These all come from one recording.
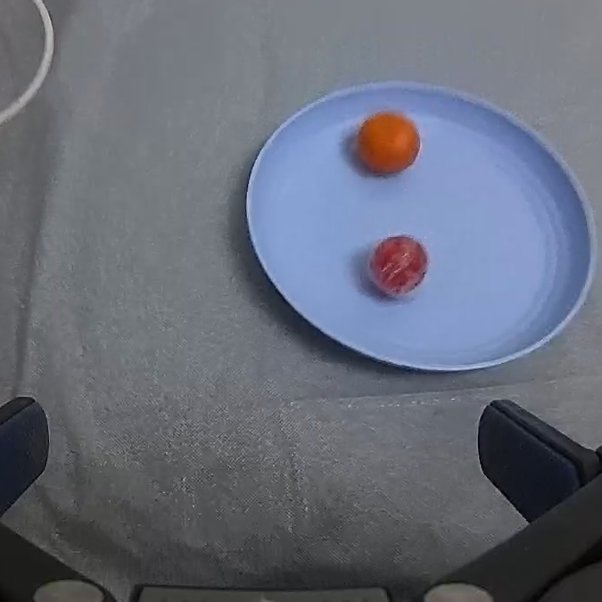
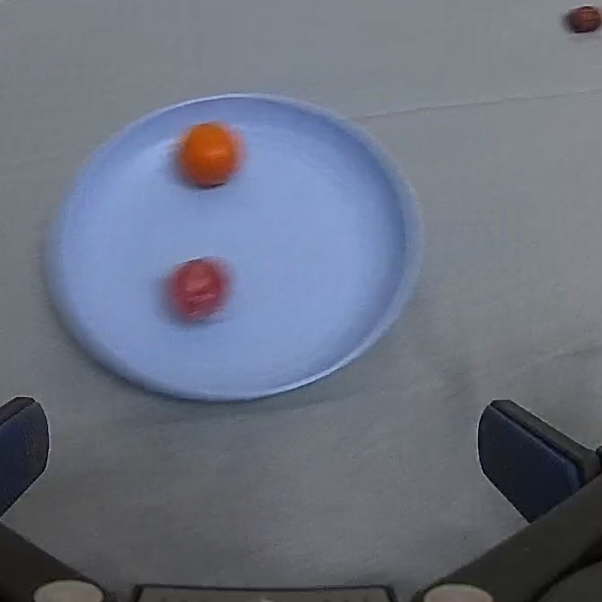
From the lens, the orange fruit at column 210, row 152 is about 15.2 inches away.
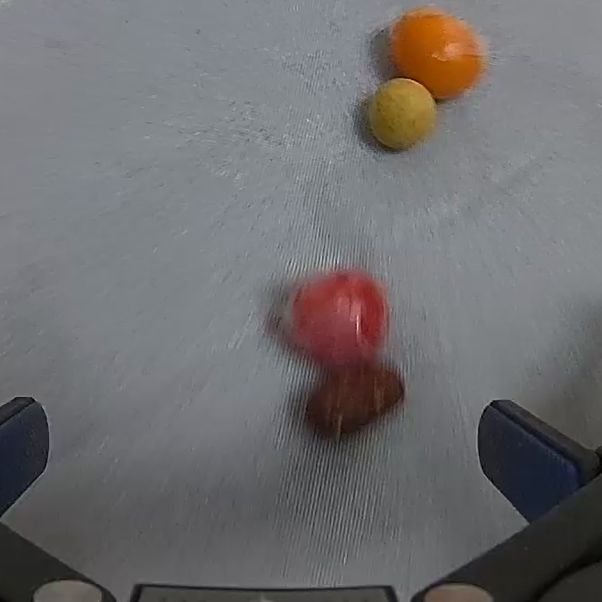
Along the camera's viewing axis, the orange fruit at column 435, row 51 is 9.4 inches out.
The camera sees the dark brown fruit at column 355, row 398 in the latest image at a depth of 7.5 inches.
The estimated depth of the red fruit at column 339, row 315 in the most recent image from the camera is 7.5 inches.
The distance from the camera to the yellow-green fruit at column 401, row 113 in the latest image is 9.3 inches.
